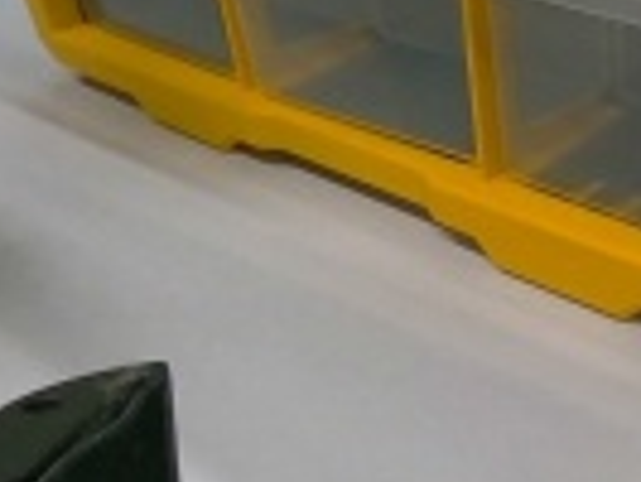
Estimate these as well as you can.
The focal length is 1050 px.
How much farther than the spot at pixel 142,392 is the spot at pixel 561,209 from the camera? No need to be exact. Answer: 9in
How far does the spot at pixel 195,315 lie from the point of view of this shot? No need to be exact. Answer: 13in
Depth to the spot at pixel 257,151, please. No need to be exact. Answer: 17in
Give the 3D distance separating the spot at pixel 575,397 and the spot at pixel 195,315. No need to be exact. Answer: 5in
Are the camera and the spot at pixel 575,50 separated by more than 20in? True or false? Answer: false
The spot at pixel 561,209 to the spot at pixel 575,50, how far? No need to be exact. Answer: 2in
